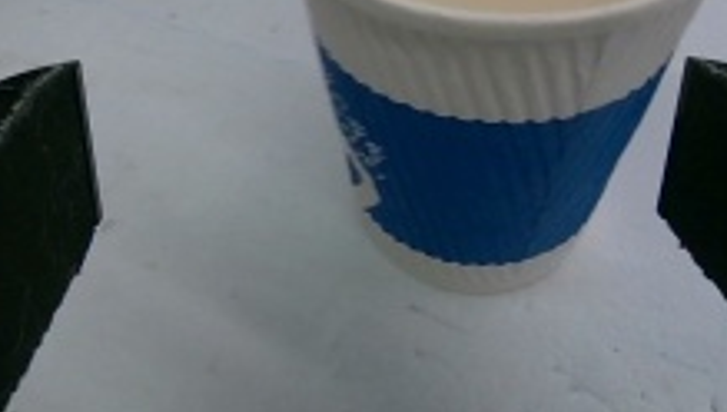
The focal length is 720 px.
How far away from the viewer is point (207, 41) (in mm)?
234

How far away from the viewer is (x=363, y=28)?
10.8 cm

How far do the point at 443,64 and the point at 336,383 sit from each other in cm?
8.4

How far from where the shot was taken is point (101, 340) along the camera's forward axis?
0.560 ft

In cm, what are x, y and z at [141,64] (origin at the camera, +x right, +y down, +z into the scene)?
(-7.3, -4.6, 22.9)

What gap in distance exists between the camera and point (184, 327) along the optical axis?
172 millimetres

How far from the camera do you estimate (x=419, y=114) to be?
11.8 centimetres

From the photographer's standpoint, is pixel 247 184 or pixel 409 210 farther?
pixel 247 184

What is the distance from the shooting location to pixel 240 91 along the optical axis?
8.64 inches

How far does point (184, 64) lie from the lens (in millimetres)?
228

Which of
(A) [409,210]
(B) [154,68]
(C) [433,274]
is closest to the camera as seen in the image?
(A) [409,210]

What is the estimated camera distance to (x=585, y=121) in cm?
11.3

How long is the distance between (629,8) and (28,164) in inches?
3.14

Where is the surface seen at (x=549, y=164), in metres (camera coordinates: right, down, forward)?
(0.032, -0.007, 0.126)

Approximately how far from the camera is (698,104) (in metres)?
0.099

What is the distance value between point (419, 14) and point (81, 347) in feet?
0.393

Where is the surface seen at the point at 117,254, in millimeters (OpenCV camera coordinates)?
(-64, 12, 186)

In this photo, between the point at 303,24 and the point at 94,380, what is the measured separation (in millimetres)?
130

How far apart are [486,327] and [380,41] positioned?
8.5 centimetres

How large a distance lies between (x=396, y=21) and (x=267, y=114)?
11.7 cm

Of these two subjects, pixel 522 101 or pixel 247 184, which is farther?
pixel 247 184

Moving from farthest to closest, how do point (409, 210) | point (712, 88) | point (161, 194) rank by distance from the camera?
point (161, 194)
point (409, 210)
point (712, 88)

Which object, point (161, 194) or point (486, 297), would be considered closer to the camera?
point (486, 297)
